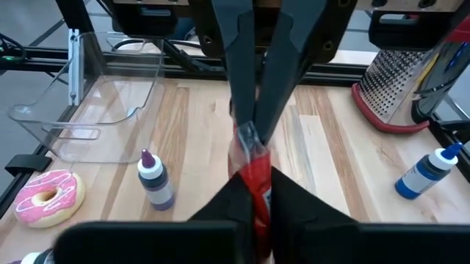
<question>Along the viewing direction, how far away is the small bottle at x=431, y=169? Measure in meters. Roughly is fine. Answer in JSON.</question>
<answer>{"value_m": 0.33}</answer>
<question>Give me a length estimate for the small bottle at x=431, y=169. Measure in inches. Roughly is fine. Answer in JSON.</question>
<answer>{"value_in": 4}</answer>
